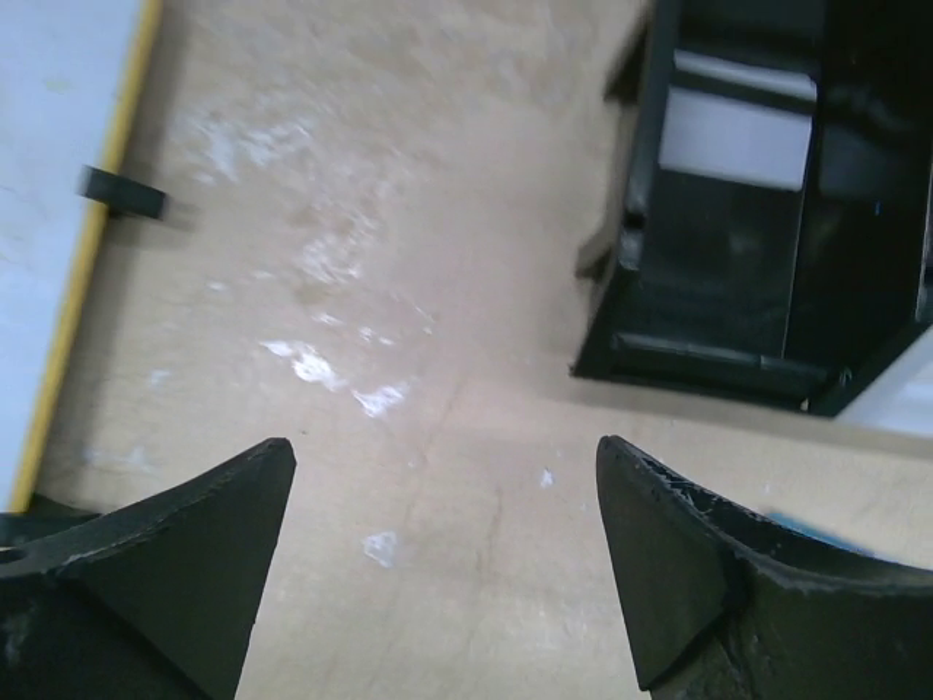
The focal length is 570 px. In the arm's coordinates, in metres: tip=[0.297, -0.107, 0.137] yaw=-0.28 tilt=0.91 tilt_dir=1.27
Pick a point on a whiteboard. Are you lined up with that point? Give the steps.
Whiteboard: at (69, 54)
Spot straight below the gripper: (448, 427)
Offset right in the picture ≈ -0.160 m
Offset up in the picture ≈ 0.158 m
Picture right, in the arm's axes = (cos(yaw), sin(yaw)) = (cos(-0.28), sin(-0.28)) = (0.961, -0.276)
Picture up, in the arm's axes = (-sin(yaw), cos(yaw)) = (0.276, 0.961)
Move = offset right * picture right + offset up * picture up = -0.160 * (0.961, -0.276) + 0.158 * (0.276, 0.961) = (-0.110, 0.196) m
Target = tip + move = (0.297, -0.107) + (-0.110, 0.196) = (0.187, 0.089) m
Distance to move = sqrt((-0.110)^2 + 0.196^2) = 0.225 m
Lined up (within 0.02 m)? 0.225 >= 0.02, so no
